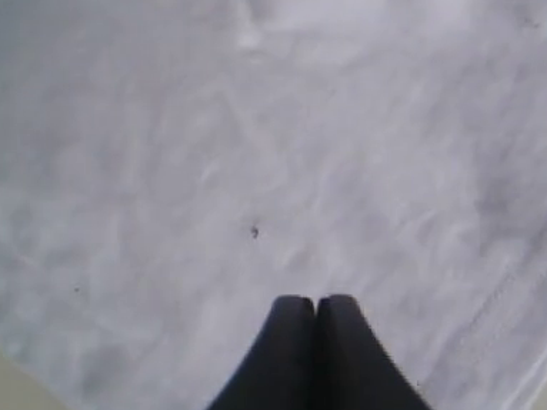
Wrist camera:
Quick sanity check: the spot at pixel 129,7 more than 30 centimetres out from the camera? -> No
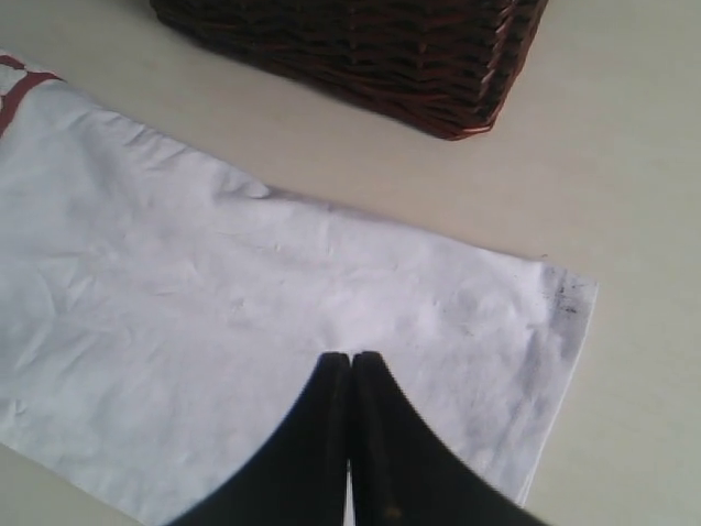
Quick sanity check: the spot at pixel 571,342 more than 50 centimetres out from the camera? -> No
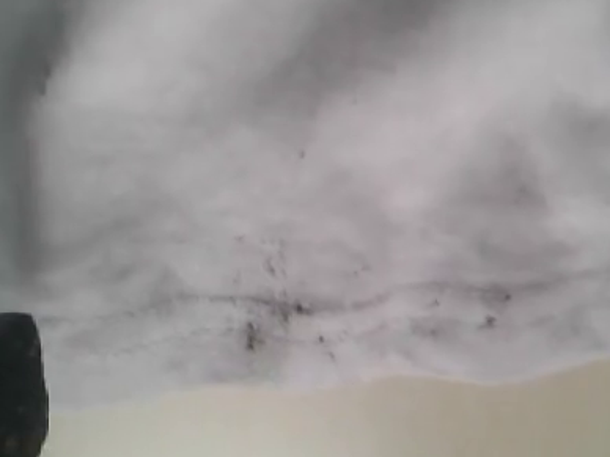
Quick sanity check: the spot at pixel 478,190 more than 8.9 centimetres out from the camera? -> Yes
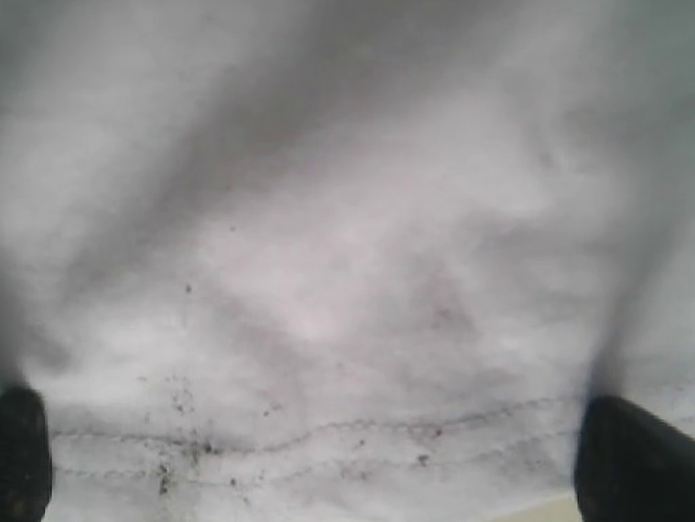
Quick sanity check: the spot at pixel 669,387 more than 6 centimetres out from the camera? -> Yes
